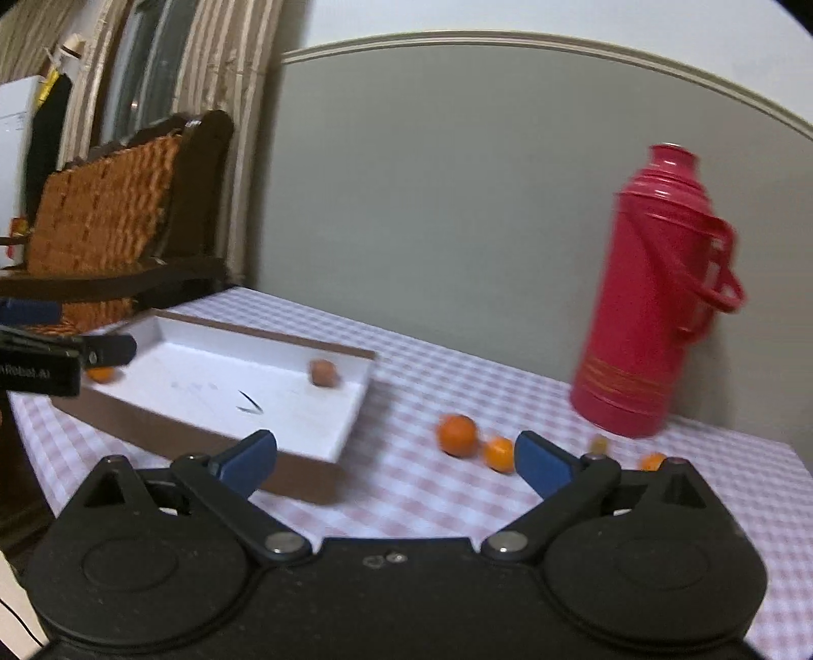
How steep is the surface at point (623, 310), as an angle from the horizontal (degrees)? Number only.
89
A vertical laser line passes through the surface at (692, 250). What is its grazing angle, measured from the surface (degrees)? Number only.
1
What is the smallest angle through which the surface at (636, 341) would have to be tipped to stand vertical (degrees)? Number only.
0
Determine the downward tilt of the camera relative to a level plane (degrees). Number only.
19
